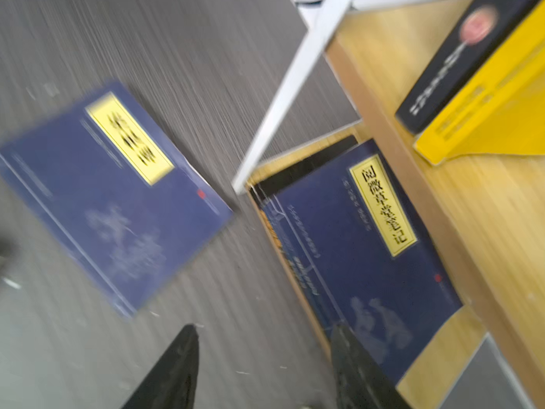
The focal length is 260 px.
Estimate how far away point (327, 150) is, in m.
0.297
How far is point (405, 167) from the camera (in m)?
0.114
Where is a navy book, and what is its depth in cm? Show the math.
Position in the image: (365, 241)
Edge pixels: (313, 170), (417, 355)
Span in the image = √((417 − 313)² + (355 − 170)²) = 212 px
Actual span ≈ 19.2 cm
Depth = focal length × actual span / span in the image = 260 × 19.2 / 212 = 23.5 cm
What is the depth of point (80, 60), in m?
0.286
